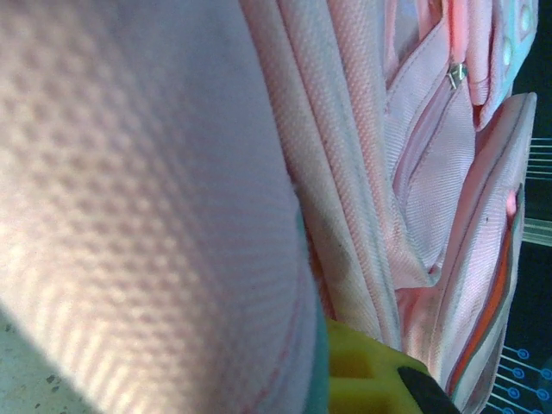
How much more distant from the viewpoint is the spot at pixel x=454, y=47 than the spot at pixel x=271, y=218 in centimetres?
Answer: 12.9 centimeters.
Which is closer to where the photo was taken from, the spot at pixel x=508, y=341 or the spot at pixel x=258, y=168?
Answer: The spot at pixel x=258, y=168.
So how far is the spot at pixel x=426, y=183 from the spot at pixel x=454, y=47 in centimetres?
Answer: 8.6 centimeters.
